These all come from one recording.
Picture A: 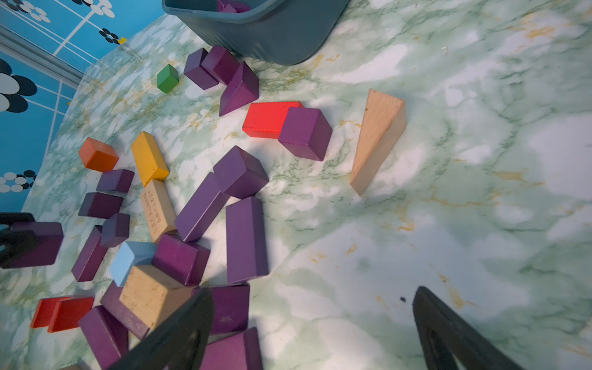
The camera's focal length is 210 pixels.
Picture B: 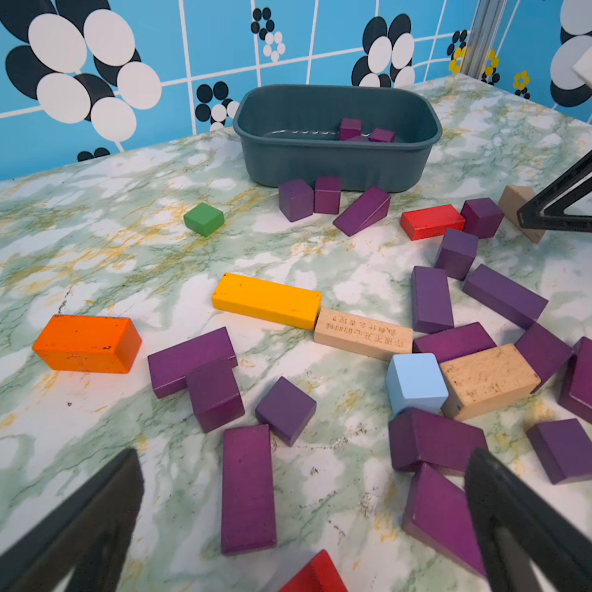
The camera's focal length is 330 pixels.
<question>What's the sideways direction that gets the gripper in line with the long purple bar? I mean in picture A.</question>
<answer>left</answer>
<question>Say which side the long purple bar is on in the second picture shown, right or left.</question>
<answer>left</answer>
